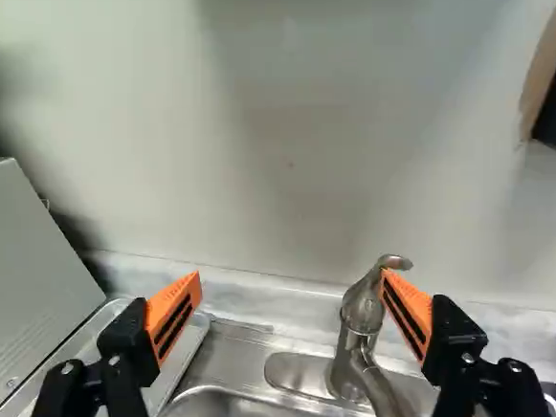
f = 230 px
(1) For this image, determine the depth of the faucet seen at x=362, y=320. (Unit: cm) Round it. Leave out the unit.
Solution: 23
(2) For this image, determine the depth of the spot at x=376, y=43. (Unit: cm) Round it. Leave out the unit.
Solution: 22
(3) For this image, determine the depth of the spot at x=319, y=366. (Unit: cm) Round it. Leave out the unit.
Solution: 34
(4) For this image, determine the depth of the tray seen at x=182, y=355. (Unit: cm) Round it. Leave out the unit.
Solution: 38
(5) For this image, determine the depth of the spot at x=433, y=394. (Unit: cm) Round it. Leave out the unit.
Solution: 30
